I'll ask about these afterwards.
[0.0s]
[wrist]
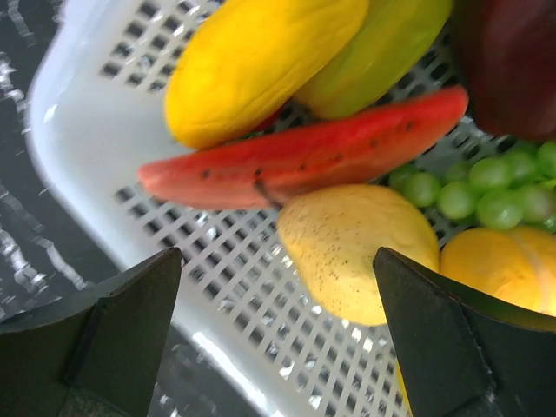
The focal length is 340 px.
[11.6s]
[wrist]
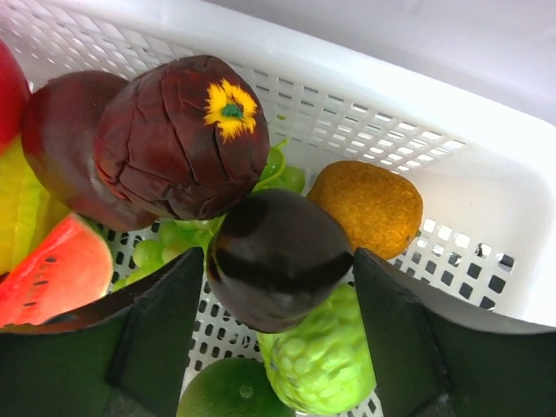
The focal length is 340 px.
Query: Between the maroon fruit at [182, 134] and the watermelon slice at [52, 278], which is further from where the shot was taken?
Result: the watermelon slice
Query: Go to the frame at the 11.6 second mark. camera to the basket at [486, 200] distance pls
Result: 15.2 cm
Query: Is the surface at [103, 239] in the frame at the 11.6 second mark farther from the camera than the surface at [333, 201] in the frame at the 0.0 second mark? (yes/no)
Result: yes
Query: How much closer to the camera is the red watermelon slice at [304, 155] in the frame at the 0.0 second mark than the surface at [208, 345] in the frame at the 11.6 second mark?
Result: 9.0 cm
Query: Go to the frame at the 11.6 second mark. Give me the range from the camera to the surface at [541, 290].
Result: 12.9 cm
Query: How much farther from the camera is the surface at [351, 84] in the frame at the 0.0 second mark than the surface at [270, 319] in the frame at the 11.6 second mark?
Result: 2.5 cm
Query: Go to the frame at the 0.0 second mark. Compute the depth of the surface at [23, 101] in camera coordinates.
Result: 27.4 cm
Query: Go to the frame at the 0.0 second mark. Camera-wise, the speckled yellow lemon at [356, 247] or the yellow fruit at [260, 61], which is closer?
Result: the yellow fruit
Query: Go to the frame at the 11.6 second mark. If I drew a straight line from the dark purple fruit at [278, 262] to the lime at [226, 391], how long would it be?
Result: 11.7 cm
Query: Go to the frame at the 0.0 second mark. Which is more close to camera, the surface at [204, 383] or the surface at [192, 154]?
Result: the surface at [192, 154]
